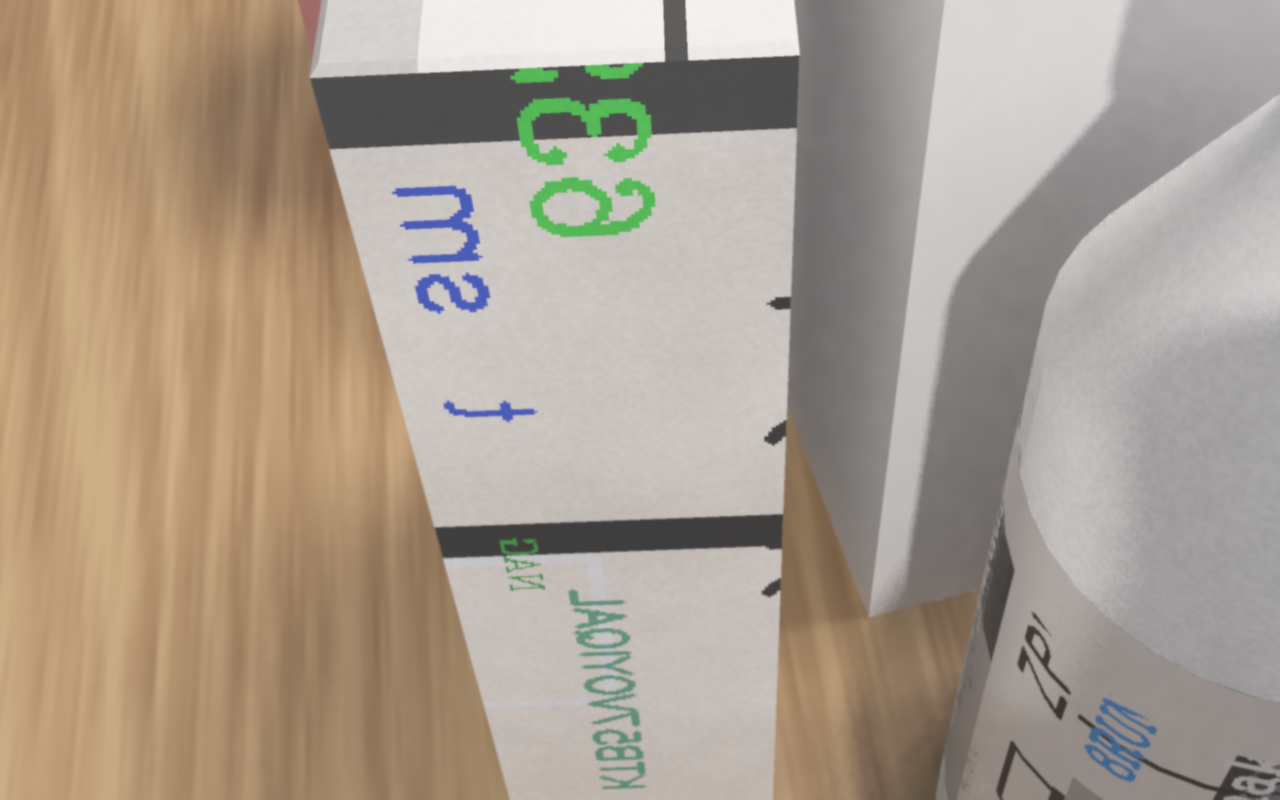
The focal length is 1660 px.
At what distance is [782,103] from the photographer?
0.14 meters

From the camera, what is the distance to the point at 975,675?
0.750ft

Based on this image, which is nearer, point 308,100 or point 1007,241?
point 1007,241

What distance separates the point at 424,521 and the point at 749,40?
19.4 cm

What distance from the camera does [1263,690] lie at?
0.562 feet

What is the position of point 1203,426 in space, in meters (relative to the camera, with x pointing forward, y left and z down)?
(0.158, -0.054, 0.003)

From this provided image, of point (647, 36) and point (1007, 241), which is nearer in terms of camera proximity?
point (647, 36)

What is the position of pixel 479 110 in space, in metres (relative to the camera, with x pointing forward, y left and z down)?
(0.139, 0.013, -0.024)

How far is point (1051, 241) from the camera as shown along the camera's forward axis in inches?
8.87

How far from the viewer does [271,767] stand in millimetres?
286

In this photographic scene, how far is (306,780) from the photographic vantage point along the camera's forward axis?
285 mm

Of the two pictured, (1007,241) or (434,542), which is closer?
(1007,241)

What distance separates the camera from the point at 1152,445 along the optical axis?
163 mm

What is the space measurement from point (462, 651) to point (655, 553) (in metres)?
0.11

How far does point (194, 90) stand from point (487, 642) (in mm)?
223

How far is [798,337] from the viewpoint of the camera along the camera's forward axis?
0.30m

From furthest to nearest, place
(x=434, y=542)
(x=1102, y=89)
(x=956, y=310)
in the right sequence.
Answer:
(x=434, y=542), (x=956, y=310), (x=1102, y=89)

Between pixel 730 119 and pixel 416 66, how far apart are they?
1.04 inches

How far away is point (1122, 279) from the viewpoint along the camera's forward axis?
0.17 m

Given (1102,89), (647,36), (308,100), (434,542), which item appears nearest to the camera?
(647,36)

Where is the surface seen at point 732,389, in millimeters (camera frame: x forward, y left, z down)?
(170, -9, -1)

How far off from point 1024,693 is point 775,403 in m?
0.06

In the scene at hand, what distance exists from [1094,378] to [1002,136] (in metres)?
0.05
